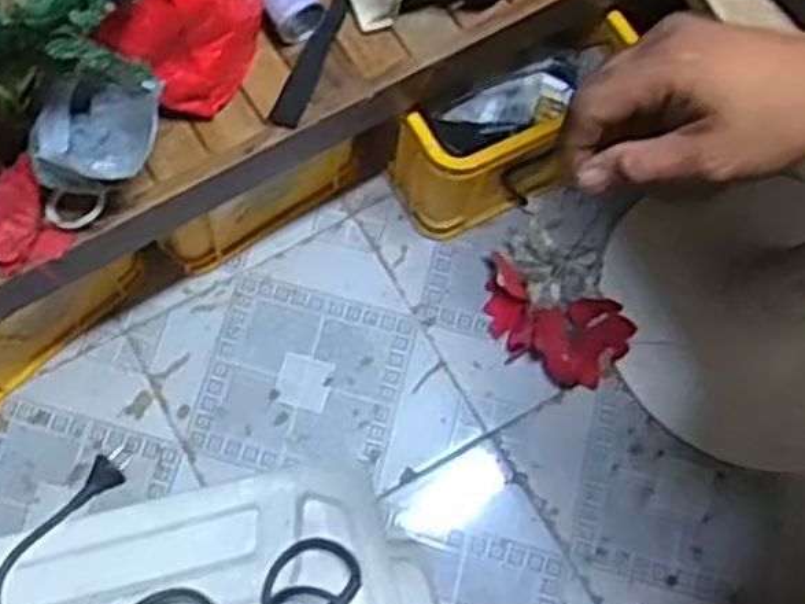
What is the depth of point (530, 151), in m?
1.450
